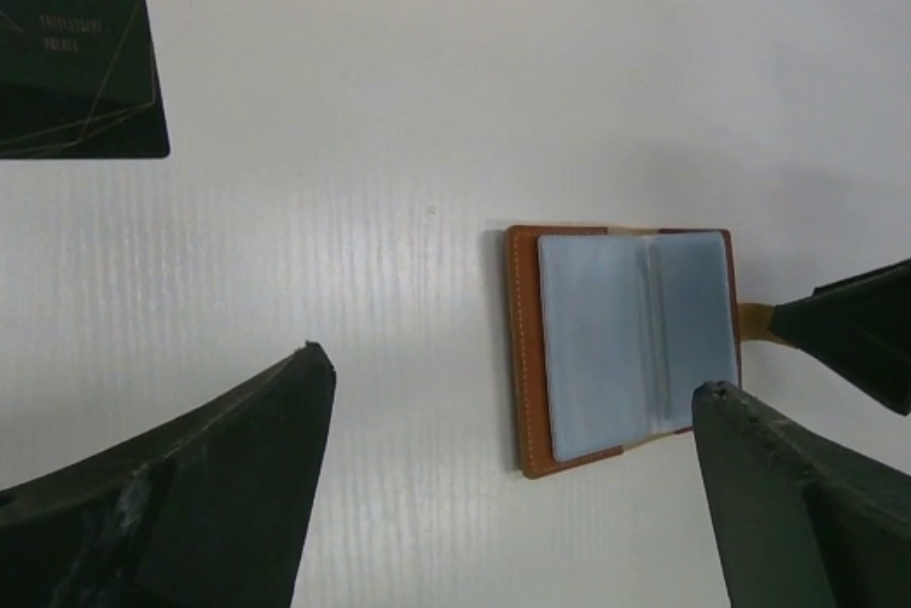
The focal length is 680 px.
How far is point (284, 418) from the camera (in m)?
0.125
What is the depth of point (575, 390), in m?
0.290
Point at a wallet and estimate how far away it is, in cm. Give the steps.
Position in the image: (626, 324)
Opposite edges: (617, 229), (632, 445)
Size in pixels = sqrt((632 - 617)^2 + (445 - 229)^2) = 217 px
Physical size: about 9.9 cm
Depth = focal length * physical size / size in pixels = 680 * 9.9 / 217 = 31.0 cm
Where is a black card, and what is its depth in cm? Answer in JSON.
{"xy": [71, 90], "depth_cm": 19.2}
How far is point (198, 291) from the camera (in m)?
0.210
